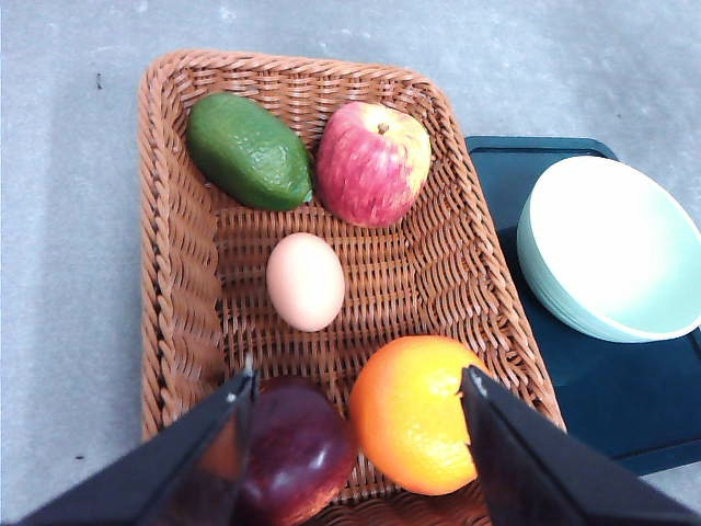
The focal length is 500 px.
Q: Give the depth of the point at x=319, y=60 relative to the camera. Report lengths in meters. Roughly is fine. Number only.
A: 0.33
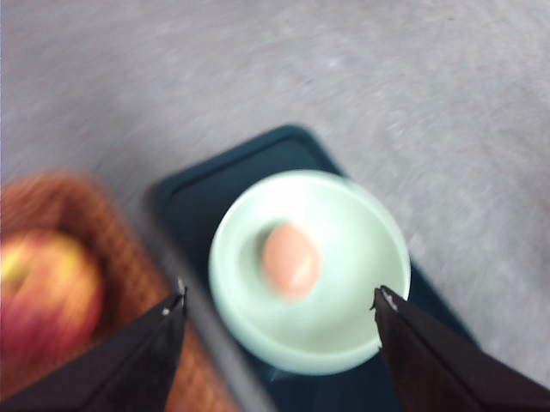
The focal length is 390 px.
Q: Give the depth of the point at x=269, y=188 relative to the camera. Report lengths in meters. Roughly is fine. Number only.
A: 0.29
